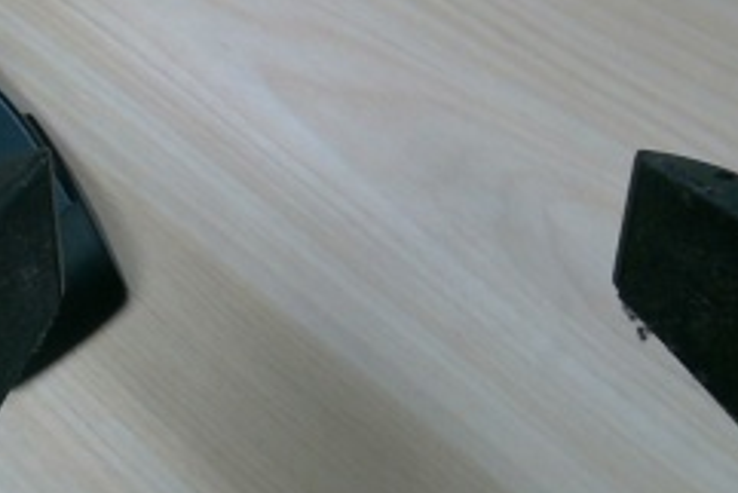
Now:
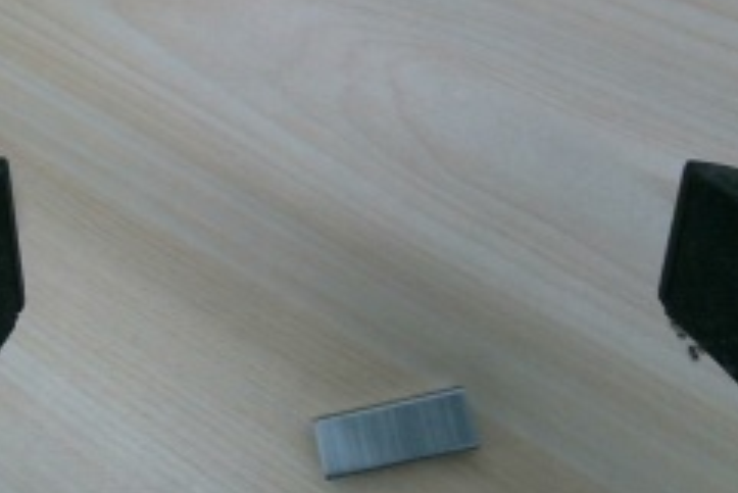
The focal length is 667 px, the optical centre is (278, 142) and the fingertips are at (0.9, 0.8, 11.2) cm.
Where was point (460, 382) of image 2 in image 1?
out of view
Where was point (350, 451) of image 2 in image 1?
out of view
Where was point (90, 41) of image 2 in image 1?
[237, 109]
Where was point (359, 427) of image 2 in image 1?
out of view
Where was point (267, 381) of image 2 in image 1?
out of view
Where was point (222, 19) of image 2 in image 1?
[377, 117]
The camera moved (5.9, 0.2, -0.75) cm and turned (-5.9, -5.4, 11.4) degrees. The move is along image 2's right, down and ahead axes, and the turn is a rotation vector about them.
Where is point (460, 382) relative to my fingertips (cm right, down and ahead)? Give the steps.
In image 1: out of view, so can't triangulate
Estimated depth ≈ 15.2 cm
Right of the camera = (x - centre x) · depth / focal length = (460 - 278) · 15.2 / 667 = 4.1 cm
Down from the camera = (y - centre y) · depth / focal length = (382 - 142) · 15.2 / 667 = 5.5 cm
Offset = (right, down, depth) - fingertips = (4.1, 5.5, 15.2) - (0.9, 0.8, 11.2) = (3.2, 4.7, 4.0) cm
Is that point where the fingertips would close? no
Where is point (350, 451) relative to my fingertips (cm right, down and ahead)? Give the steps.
In image 1: out of view, so can't triangulate
Estimated depth ≈ 14.2 cm
Right of the camera = (x - centre x) · depth / focal length = (350 - 278) · 14.2 / 667 = 1.5 cm
Down from the camera = (y - centre y) · depth / focal length = (451 - 142) · 14.2 / 667 = 6.6 cm
Offset = (right, down, depth) - fingertips = (1.5, 6.6, 14.2) - (0.9, 0.8, 11.2) = (0.6, 5.8, 3.0) cm
Is that point where the fingertips would close? no
